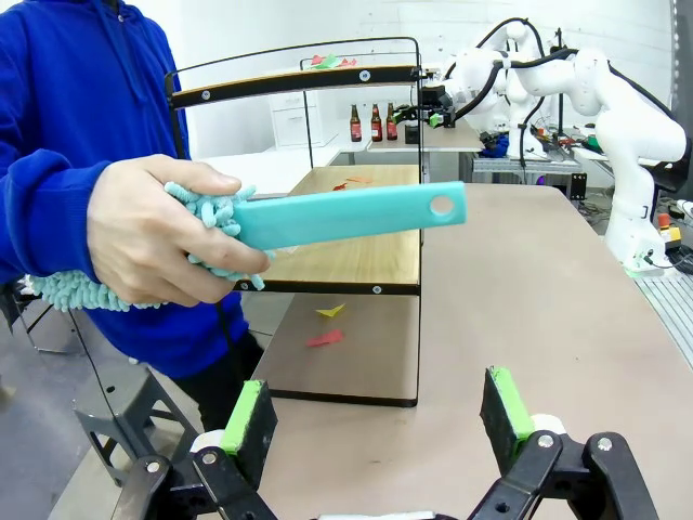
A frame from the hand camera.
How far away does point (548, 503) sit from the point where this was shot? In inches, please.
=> 11.2
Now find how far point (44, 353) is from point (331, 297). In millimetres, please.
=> 2181
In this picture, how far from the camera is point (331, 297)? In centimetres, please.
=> 62.2
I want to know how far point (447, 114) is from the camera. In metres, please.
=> 0.887
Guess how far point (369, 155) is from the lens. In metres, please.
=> 2.252
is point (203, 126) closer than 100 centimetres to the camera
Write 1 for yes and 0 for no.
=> 0
